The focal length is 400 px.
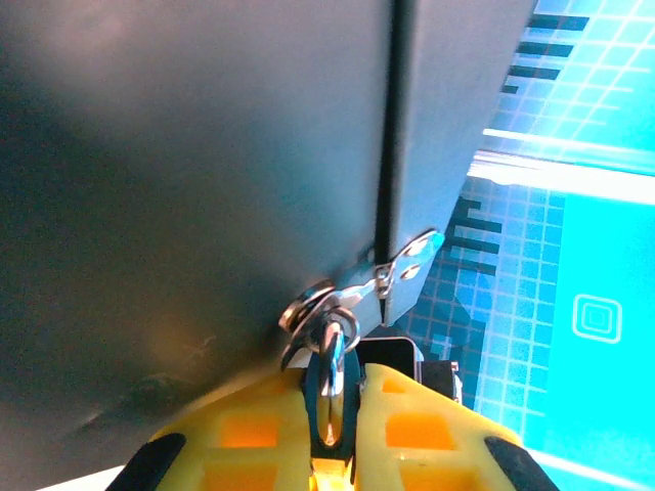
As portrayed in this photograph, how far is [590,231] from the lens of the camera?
2.410 ft

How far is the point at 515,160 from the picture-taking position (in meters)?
0.765

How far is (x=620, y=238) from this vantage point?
72.2 cm

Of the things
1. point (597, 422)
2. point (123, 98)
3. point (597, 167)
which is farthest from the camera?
point (597, 167)

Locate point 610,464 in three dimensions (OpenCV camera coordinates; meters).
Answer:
(0.439, 0.341, 0.612)

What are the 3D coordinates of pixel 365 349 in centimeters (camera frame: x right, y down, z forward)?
(2.1, 5.7, 21.8)

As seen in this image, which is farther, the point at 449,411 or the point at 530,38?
the point at 530,38

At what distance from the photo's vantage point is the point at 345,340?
79 millimetres

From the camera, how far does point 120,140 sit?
0.112ft

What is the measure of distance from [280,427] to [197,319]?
0.079 ft

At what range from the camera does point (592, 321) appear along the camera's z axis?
683 mm

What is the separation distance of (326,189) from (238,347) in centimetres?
3.5

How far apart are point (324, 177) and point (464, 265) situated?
734mm

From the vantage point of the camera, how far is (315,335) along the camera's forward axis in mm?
84

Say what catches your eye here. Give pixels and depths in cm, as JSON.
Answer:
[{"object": "silver hasp", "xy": [404, 268], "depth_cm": 11.1}]

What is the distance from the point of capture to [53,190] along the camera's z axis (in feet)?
0.107

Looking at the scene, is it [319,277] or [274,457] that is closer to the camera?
[274,457]

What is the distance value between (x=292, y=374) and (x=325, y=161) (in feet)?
0.158
